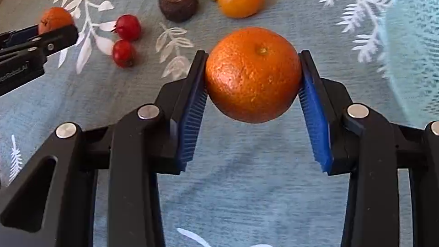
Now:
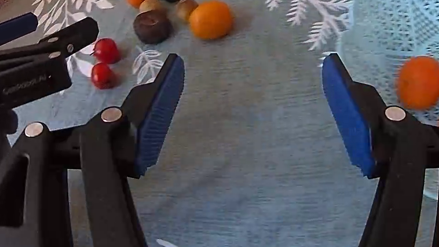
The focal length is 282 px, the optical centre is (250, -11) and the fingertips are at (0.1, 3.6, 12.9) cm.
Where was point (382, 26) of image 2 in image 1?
[422, 8]
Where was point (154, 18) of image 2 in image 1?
out of view
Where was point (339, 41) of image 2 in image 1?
[377, 23]
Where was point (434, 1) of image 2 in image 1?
out of view
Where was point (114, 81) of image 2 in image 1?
[137, 59]
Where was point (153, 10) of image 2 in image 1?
out of view
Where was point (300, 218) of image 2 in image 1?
[331, 208]
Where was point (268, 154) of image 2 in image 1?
[301, 140]
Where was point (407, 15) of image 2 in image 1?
out of view
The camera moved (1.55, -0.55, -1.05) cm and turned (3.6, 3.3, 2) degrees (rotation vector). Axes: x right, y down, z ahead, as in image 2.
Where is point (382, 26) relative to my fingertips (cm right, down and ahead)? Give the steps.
Same point in image 1: (422, 8)
Lens distortion: too large to triangulate
Depth ≈ 21.1 cm
Right of the camera ≈ 10.8 cm
Down from the camera ≈ 3.1 cm
Offset = (right, down, depth) − fingertips = (10.8, 3.1, 21.1) − (0.1, 3.6, 12.9) = (10.7, -0.5, 8.2) cm
Between the fingers? no
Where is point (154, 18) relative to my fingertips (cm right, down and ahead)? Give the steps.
Same point in image 1: out of view, so can't triangulate
Depth ≈ 28.8 cm
Right of the camera ≈ -10.3 cm
Down from the camera ≈ 3.1 cm
Offset = (right, down, depth) − fingertips = (-10.3, 3.1, 28.8) − (0.1, 3.6, 12.9) = (-10.4, -0.5, 15.9) cm
Between the fingers? no
